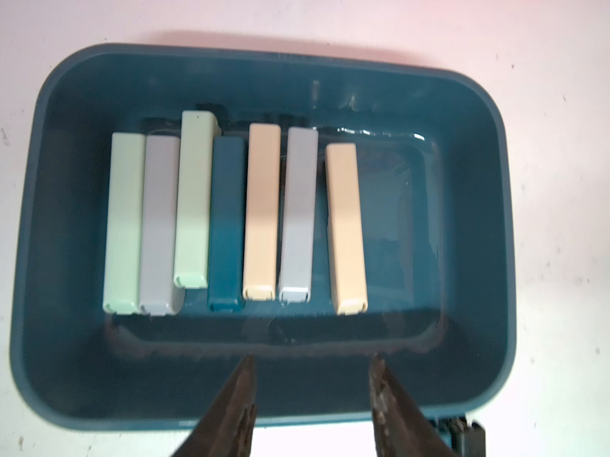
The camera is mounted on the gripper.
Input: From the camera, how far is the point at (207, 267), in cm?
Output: 21.4 cm.
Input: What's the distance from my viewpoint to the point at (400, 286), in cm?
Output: 25.4 cm.
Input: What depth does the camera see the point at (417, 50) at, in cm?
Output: 27.4 cm.
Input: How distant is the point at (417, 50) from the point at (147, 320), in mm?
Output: 372 mm.
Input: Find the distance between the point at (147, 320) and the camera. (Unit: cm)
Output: 23.3 cm.
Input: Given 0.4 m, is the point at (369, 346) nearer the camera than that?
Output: Yes.
